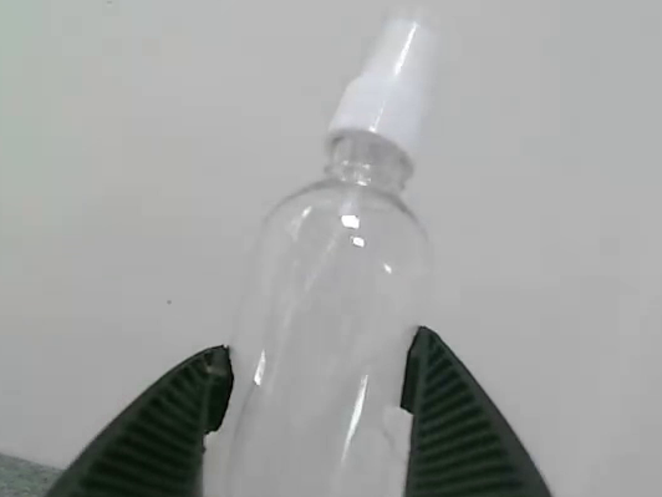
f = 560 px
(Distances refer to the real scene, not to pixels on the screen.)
Q1. How distant is the spot at column 235, row 126 from the spot at column 634, row 233? Reply in plain English.
A1. Somewhere around 11.9 inches.

Q2. What's the as-the-crow-flies distance from the spot at column 207, row 9 to the spot at column 595, row 224? Reply in plain English.
A2. Looks like 12.4 inches.

Q3. quick q: the spot at column 207, row 9 under 7 inches from the cam? Write 1 for yes and 0 for no.
A3. 0

Q4. Does the spot at column 280, row 132 lie beyond 30 inches of the camera? Write 1 for yes and 0 for no.
A4. 0

Q5. What distance is the spot at column 235, row 126 from the camera at? Reply in plain English.
A5. Roughly 15.0 inches.

Q6. I'd like to know which is nearer the camera: the spot at column 634, row 233 or the spot at column 42, row 179. Reply in plain English.
A6. The spot at column 42, row 179 is closer to the camera.

Q7. Find the depth of the spot at column 487, row 207. Reply in plain English.
A7. Around 15.8 inches.

Q8. 10 inches: is the spot at column 595, row 224 farther than that from the camera? Write 1 for yes and 0 for no.
A8. 1

